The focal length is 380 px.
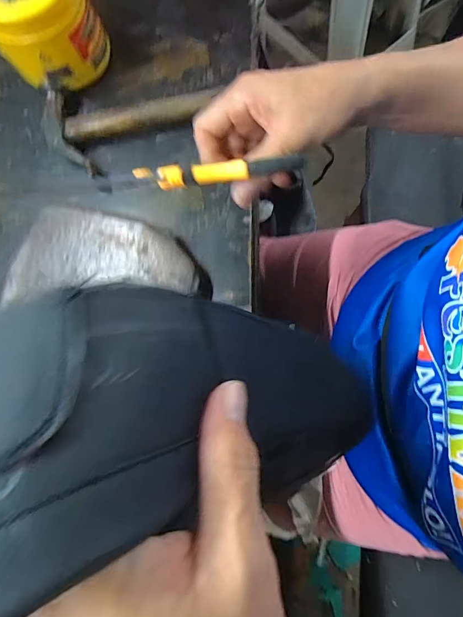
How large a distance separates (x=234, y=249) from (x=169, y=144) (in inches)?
5.48

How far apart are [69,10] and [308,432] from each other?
0.411m

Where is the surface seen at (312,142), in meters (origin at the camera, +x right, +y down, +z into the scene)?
(0.058, -0.116, 0.252)

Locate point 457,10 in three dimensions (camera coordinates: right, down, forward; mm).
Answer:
(762, -1004, 1128)

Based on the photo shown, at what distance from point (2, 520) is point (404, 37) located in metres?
1.315

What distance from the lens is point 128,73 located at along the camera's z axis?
0.427m

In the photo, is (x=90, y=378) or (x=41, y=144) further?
(x=41, y=144)

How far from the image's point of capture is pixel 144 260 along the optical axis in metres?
0.358

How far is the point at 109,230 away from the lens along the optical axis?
0.369 m

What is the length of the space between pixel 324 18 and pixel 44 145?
1.292 metres

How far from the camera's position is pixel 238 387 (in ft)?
0.493

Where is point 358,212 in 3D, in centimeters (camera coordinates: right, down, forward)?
(23.0, -17.3, 63.9)

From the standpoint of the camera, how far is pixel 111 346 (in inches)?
5.04

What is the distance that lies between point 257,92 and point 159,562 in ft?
0.864

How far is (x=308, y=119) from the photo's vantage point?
0.801 feet

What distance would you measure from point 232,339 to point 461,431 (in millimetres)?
141

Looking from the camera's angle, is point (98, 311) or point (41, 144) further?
point (41, 144)

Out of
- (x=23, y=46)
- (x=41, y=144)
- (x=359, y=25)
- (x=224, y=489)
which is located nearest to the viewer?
(x=224, y=489)

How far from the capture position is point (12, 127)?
1.413 ft

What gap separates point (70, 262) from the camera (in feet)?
1.203

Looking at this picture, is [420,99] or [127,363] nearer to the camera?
[127,363]

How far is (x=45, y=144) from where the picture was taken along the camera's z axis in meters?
0.415

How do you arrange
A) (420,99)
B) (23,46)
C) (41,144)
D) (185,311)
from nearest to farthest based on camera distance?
(185,311), (420,99), (23,46), (41,144)
